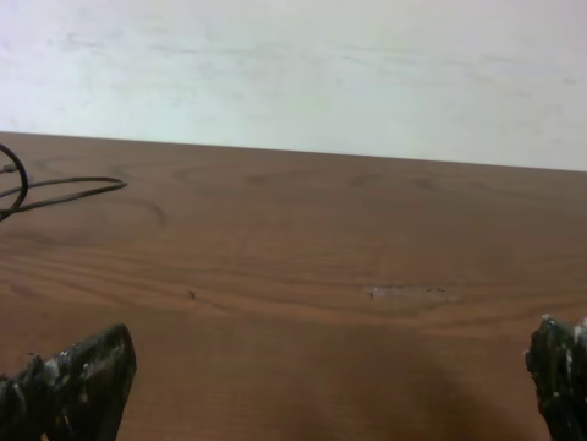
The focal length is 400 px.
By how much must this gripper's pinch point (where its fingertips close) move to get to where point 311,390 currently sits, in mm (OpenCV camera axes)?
(5, 81, 176)

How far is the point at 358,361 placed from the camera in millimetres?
289

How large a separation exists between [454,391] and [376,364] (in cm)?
5.6

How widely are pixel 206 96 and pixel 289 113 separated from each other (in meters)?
0.122

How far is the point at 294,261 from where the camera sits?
38.9 cm

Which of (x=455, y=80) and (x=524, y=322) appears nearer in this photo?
(x=524, y=322)

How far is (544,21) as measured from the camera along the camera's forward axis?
18.17 inches

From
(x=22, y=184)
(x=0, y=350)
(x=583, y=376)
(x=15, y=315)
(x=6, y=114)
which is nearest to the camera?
(x=583, y=376)

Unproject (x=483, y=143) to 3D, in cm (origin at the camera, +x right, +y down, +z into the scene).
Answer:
(27.5, -11.0, 55.0)

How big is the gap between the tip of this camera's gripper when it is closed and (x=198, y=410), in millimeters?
201

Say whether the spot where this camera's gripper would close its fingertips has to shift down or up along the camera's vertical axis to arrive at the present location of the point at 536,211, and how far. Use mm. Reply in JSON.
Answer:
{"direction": "up", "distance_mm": 46}

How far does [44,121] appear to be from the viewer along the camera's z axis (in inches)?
25.55

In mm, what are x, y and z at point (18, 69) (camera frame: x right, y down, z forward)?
(-400, -221, 608)

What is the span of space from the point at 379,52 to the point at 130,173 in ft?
1.210

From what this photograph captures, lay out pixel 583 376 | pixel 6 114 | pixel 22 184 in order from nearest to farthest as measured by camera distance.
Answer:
pixel 583 376 < pixel 22 184 < pixel 6 114

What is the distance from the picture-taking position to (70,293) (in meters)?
0.357

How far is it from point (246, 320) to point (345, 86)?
1.173ft

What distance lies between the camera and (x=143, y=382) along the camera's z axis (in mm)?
279

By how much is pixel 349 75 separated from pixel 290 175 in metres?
0.157

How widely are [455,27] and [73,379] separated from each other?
545 mm

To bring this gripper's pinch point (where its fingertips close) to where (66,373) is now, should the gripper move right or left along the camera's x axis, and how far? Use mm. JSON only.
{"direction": "left", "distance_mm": 48}

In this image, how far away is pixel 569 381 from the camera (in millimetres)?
76

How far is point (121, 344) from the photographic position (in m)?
0.092

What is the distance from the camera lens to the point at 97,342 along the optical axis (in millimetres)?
85

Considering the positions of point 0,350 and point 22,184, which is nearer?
point 0,350

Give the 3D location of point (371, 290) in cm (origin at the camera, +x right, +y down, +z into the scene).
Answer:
(7.0, 6.3, 35.2)

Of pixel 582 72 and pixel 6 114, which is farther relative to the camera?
pixel 6 114
